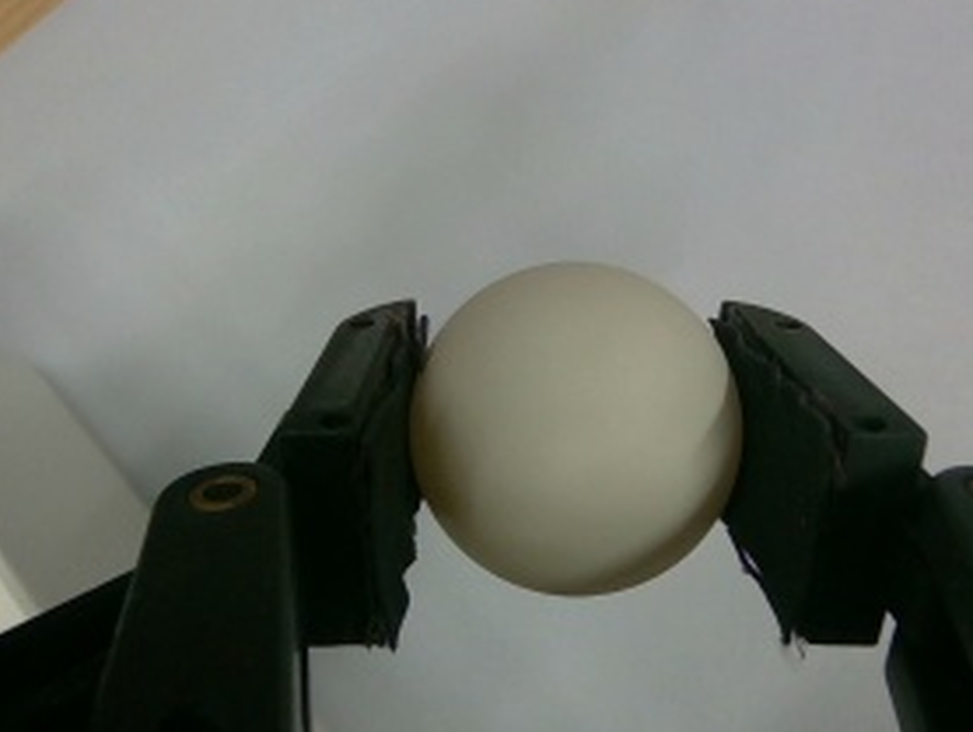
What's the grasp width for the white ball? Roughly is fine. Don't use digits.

Four centimetres

